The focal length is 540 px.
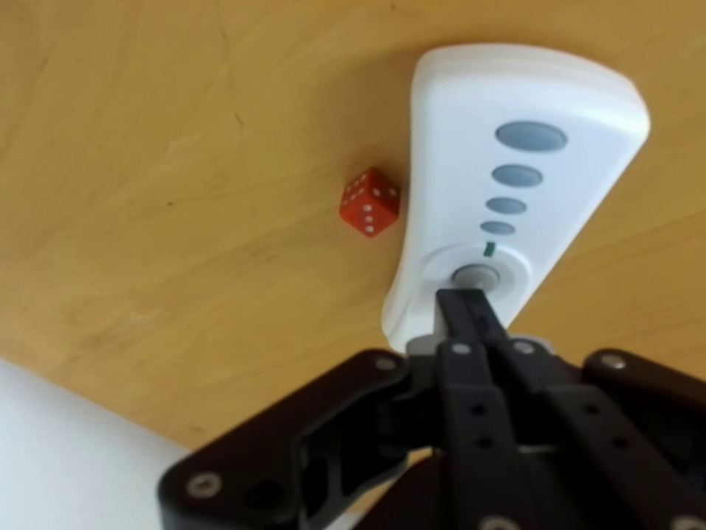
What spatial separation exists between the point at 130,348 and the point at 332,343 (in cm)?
11.7

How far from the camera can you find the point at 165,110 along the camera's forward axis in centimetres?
17.8

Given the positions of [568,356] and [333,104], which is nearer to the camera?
[333,104]

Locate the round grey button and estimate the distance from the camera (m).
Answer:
(475,275), 0.169 m

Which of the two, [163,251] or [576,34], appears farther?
[163,251]

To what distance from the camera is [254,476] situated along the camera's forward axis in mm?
87

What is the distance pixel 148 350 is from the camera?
302 millimetres

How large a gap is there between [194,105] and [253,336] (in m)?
0.14

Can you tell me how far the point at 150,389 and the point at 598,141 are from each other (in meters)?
0.30

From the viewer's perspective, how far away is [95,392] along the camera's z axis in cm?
35.2

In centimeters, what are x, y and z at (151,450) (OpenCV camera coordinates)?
(-16.5, 15.1, 44.1)

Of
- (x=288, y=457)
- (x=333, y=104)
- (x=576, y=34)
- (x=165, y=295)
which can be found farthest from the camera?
(x=165, y=295)

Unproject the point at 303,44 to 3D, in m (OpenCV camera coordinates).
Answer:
(-0.014, -0.063, 0.155)

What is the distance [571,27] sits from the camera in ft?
0.47

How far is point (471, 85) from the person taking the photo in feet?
0.43

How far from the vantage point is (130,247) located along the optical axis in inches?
9.23

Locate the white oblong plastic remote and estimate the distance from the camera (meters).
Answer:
(510, 192), 0.146 meters

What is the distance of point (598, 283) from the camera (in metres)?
0.22
